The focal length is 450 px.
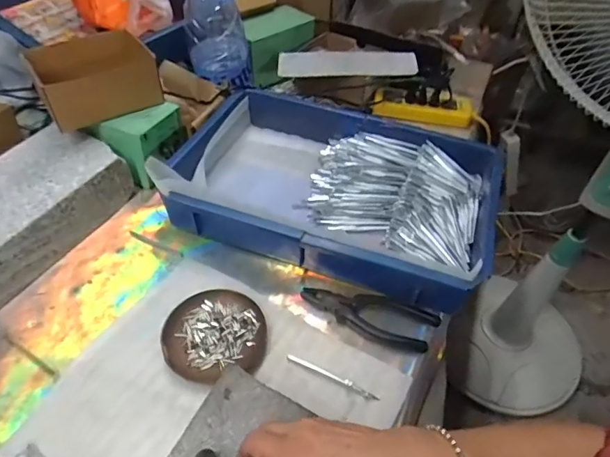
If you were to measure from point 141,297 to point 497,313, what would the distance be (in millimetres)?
832

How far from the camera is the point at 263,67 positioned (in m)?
0.884

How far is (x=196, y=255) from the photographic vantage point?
608mm

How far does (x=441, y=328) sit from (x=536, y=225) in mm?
961

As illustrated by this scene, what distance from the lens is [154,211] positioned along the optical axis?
2.185 feet

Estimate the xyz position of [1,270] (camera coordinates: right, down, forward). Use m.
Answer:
(-0.364, 0.051, 0.534)

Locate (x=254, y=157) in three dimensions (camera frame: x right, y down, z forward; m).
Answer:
(-0.080, -0.114, 0.713)

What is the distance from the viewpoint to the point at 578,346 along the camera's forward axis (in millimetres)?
1104

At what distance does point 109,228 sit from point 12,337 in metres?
0.182

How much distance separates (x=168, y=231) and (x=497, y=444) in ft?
1.596

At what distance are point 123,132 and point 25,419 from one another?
0.371m

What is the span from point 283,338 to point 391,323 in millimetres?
135

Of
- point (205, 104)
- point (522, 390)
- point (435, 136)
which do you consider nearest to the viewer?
point (435, 136)

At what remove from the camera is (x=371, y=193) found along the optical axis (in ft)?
2.195

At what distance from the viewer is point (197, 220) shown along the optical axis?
0.584 m

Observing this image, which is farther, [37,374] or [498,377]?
[498,377]

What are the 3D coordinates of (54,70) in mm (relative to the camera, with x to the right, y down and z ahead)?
(-336, -212, 597)

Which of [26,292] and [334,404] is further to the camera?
[26,292]

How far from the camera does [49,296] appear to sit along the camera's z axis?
22.16 inches

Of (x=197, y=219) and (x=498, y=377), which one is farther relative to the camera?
(x=498, y=377)

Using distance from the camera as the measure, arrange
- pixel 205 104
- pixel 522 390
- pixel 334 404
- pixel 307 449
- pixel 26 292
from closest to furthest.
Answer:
1. pixel 307 449
2. pixel 334 404
3. pixel 26 292
4. pixel 205 104
5. pixel 522 390

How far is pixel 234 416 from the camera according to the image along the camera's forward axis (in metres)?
0.411

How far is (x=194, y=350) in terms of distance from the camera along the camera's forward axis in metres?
0.510
